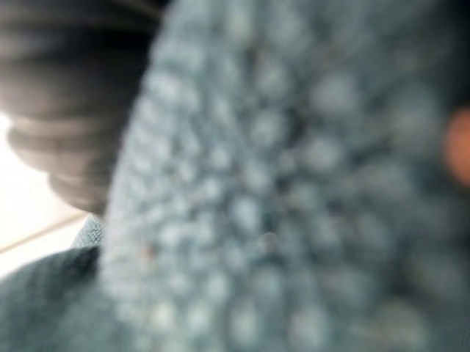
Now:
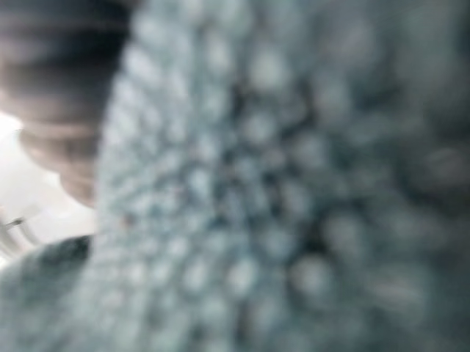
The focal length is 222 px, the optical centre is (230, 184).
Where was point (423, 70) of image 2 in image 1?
out of view
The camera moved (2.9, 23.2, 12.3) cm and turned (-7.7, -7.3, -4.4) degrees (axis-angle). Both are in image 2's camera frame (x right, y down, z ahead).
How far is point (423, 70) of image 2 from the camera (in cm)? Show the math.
In image 1: out of view, so can't triangulate
Depth by eye ≈ 2.4 cm
